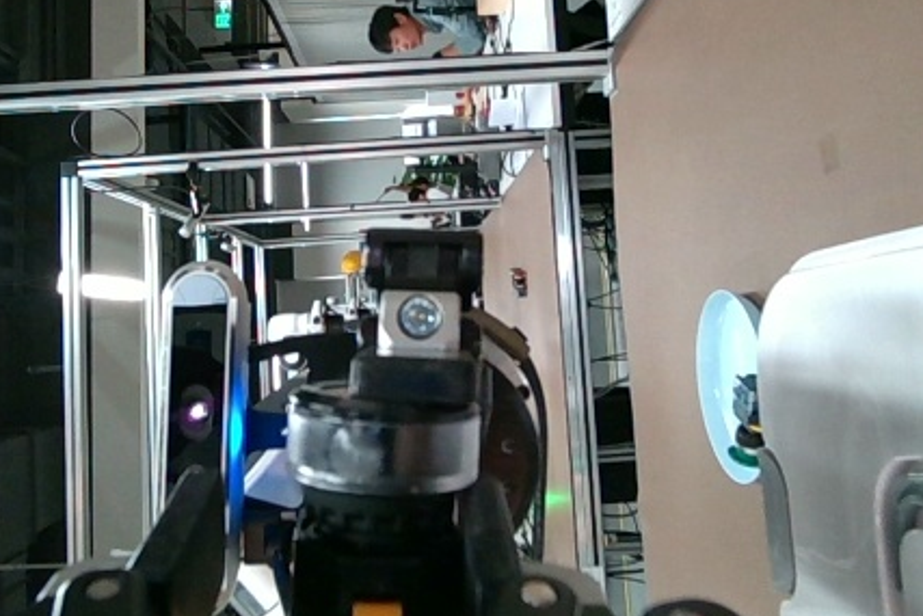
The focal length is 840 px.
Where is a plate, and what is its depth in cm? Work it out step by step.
Location: (727, 331)
Endpoints: (726, 474), (728, 292)
Size in pixels = sqrt((728 - 726)^2 + (474 - 292)^2) = 182 px
Physical size: about 17.8 cm
Distance from the camera = focal length * physical size / size in pixels = 840 * 17.8 / 182 = 82.2 cm
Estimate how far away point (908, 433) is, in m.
0.270
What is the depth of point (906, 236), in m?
0.275
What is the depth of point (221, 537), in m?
0.160
